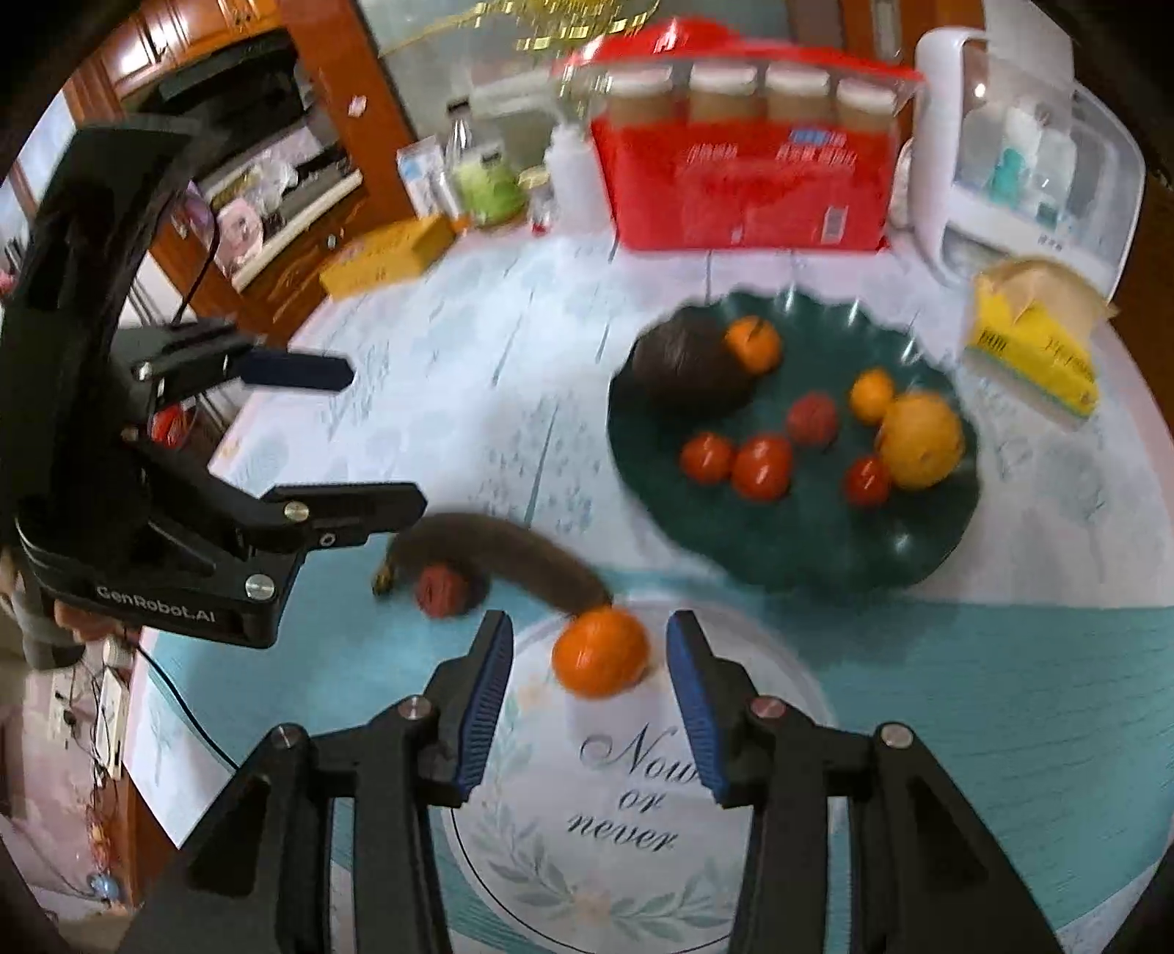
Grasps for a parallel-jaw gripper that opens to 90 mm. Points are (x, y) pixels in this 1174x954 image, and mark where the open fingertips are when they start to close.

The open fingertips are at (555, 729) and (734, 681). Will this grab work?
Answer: No

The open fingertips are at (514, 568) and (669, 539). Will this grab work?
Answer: No

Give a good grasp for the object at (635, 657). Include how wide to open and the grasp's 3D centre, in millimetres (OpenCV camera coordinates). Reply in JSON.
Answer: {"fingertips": [[560, 707], [657, 613]], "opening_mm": 66, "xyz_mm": [10, 75, 206]}

